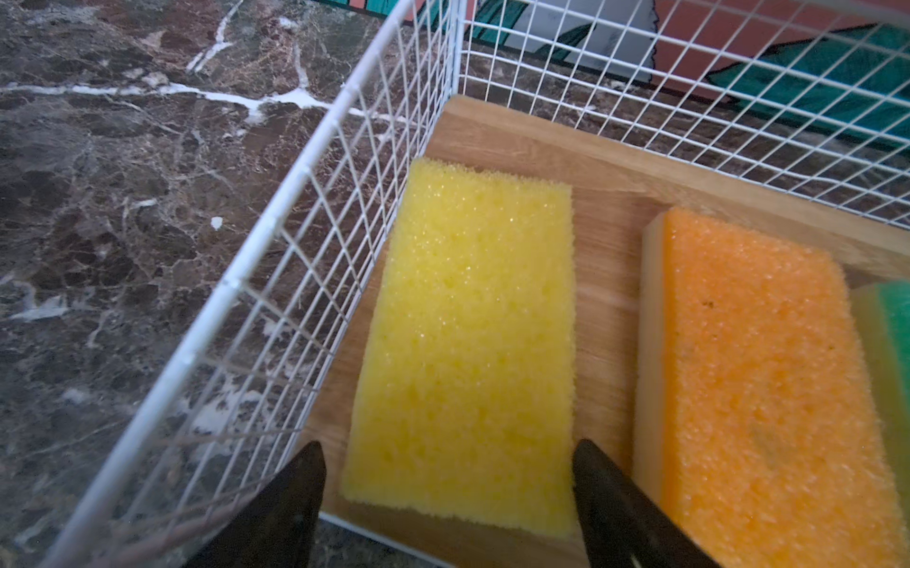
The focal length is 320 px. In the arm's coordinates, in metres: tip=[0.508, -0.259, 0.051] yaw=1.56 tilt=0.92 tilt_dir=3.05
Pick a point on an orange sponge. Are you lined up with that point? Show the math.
Orange sponge: pixel (768, 393)
Going straight down, the gripper lands at: (440, 457)
Error right in the picture ~ 0.111 m
Error up in the picture ~ 0.016 m
Picture right, in the arm's axes = (cos(yaw), sin(yaw)) = (cos(1.56), sin(1.56)) = (0.011, 1.000)
Picture up, in the arm's axes = (-sin(yaw), cos(yaw)) = (-1.000, 0.011)
Move = error right * picture right + error up * picture up = 0.111 * (0.011, 1.000) + 0.016 * (-1.000, 0.011) = (-0.015, 0.111) m
New position = tip + move = (0.508, -0.259) + (-0.015, 0.111) = (0.493, -0.148) m
Length of the move = sqrt((-0.015)**2 + 0.111**2) = 0.112 m
Lined up (within 0.02 m)? 0.112 >= 0.02, so no
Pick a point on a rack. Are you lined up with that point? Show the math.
Rack: pixel (229, 284)
Going straight down, the gripper lands at: (440, 457)
Error right in the picture ~ -0.042 m
Error up in the picture ~ 0.028 m
Picture right, in the arm's axes = (cos(yaw), sin(yaw)) = (cos(1.56), sin(1.56)) = (0.011, 1.000)
Picture up, in the arm's axes = (-sin(yaw), cos(yaw)) = (-1.000, 0.011)
Move = error right * picture right + error up * picture up = -0.042 * (0.011, 1.000) + 0.028 * (-1.000, 0.011) = (-0.028, -0.042) m
New position = tip + move = (0.508, -0.259) + (-0.028, -0.042) = (0.480, -0.301) m
Length of the move = sqrt((-0.028)**2 + (-0.042)**2) = 0.050 m
Lined up (within 0.02 m)? 0.050 >= 0.02, so no
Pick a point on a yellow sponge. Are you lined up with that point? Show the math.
Yellow sponge: pixel (473, 334)
Going straight down, the gripper lands at: (440, 457)
Error right in the picture ~ 0.012 m
Error up in the picture ~ 0.036 m
Picture right, in the arm's axes = (cos(yaw), sin(yaw)) = (cos(1.56), sin(1.56)) = (0.011, 1.000)
Picture up, in the arm's axes = (-sin(yaw), cos(yaw)) = (-1.000, 0.011)
Move = error right * picture right + error up * picture up = 0.012 * (0.011, 1.000) + 0.036 * (-1.000, 0.011) = (-0.036, 0.012) m
New position = tip + move = (0.508, -0.259) + (-0.036, 0.012) = (0.472, -0.247) m
Length of the move = sqrt((-0.036)**2 + 0.012**2) = 0.038 m
Lined up (within 0.02 m)? 0.038 >= 0.02, so no
